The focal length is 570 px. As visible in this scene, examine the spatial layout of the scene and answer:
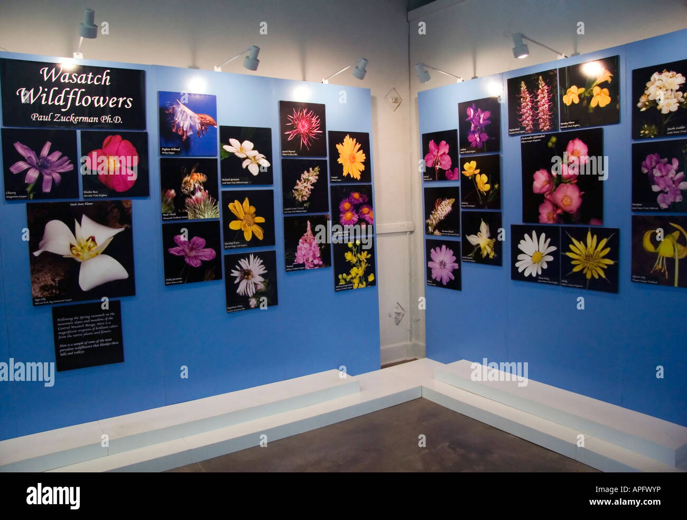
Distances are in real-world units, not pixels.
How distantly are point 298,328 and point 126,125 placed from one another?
262 centimetres

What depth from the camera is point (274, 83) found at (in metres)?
5.84

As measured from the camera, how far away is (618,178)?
5000mm

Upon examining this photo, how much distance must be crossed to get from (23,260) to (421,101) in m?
4.55

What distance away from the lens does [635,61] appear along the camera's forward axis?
4805 mm

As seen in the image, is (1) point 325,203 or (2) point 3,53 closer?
(2) point 3,53

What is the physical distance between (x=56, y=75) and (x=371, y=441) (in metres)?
4.08

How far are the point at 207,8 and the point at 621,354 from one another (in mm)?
5116

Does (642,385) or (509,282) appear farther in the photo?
(509,282)

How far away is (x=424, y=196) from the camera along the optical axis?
6.89 metres

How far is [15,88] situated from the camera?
4.57 meters

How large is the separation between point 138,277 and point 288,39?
3.07 metres

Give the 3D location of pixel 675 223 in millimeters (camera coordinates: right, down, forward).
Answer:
(2680, -295, 4629)

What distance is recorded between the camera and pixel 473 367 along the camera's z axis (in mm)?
6195

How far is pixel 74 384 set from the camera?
492cm

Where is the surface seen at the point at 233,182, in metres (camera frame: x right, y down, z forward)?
(-1.08, -0.76, 5.61)

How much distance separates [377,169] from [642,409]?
3.91 meters

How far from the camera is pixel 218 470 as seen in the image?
4.58 m

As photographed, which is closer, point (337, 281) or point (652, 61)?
point (652, 61)

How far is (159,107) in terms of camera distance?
17.1 feet

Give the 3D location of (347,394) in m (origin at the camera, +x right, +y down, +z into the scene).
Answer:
(0.04, 1.38, 5.86)
